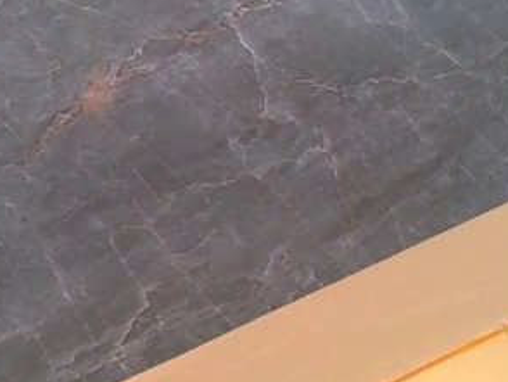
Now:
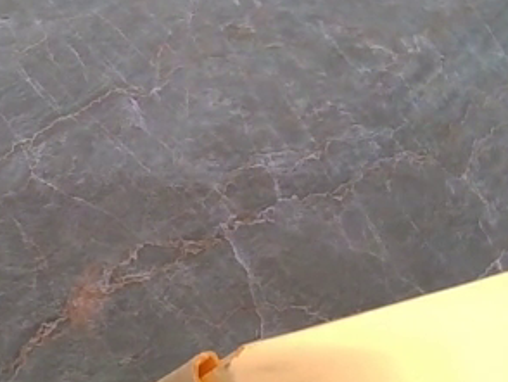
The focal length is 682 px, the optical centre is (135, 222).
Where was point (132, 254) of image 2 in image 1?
[137, 50]
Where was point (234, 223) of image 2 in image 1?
[239, 11]
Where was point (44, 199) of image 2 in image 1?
[54, 12]
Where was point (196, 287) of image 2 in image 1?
[199, 72]
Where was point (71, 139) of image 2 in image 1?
out of view
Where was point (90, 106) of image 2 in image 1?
out of view
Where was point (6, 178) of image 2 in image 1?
out of view
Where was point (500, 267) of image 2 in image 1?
out of view
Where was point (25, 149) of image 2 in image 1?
out of view
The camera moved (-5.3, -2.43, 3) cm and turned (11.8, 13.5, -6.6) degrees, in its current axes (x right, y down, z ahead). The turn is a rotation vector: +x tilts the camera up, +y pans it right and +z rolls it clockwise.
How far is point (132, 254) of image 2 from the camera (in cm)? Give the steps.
Match in image 1: (137, 50)
Lens distortion: small
Corrected for the turn = (137, 50) rotated by (-11.8, -13.5, 6.6) degrees = (-13, 184)
Shift in x = -13 - 132 = -145 px
Pixels from centre = -13 - 135 = -148 px
Depth = (focal length × move right - pixels from centre × move ahead) / shift = (682 × (-5.3) - (-148) × 3) / (-145) = (-3614.6 - (-444)) / (-145) = -3170.6 / (-145) = 21.9 cm
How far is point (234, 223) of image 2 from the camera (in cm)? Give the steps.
Match in image 1: (239, 11)
Lens distortion: small
Corrected for the turn = (239, 11) rotated by (-11.8, -13.5, 6.6) degrees = (91, 163)
Shift in x = 91 - 234 = -143 px
Pixels from centre = 91 - 135 = -44 px
Depth = (focal length × move right - pixels from centre × move ahead) / shift = (682 × (-5.3) - (-44) × 3) / (-143) = (-3614.6 - (-132)) / (-143) = -3482.6 / (-143) = 24.4 cm
